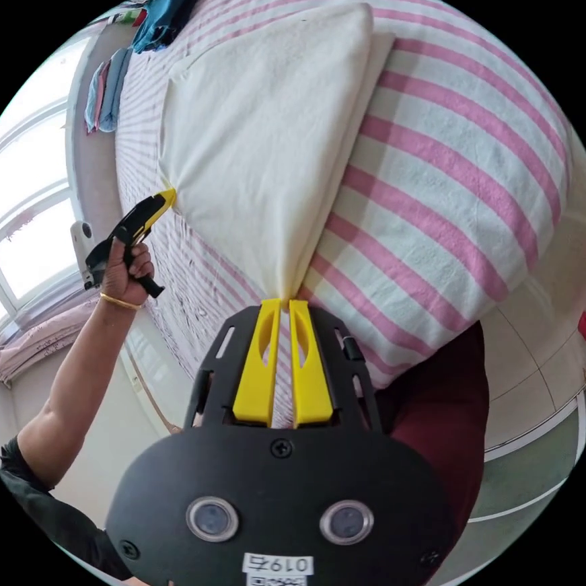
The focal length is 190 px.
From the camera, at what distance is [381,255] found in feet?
0.39

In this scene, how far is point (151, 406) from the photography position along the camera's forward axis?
48.41 inches

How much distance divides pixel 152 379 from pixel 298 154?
6.893 ft

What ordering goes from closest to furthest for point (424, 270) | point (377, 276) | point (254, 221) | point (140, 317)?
point (424, 270)
point (377, 276)
point (254, 221)
point (140, 317)

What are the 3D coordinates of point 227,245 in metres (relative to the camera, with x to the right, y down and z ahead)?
(-0.082, -0.060, 0.223)

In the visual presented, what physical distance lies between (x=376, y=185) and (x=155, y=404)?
2058mm

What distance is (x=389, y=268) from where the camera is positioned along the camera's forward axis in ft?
0.39

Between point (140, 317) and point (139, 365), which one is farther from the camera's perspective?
point (140, 317)

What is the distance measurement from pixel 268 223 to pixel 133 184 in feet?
2.94

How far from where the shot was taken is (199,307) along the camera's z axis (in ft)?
1.55

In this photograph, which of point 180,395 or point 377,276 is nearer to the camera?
point 377,276

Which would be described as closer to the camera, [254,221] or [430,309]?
[430,309]

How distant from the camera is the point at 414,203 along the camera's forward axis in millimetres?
91

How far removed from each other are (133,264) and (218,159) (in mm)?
198

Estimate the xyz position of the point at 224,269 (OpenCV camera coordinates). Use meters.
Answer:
(-0.110, -0.039, 0.289)

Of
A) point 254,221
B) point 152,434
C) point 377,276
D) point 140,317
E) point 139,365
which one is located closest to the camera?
point 377,276

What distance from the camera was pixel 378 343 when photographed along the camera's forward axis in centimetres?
14.0

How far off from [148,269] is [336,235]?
28.2 cm

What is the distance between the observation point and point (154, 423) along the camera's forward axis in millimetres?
1138

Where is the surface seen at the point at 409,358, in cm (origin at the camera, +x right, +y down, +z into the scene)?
(9.8, 5.3, 13.5)

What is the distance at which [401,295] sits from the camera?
0.12 m

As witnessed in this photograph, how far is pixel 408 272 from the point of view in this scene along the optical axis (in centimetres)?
10.8

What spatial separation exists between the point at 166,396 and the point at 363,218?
79.28 inches
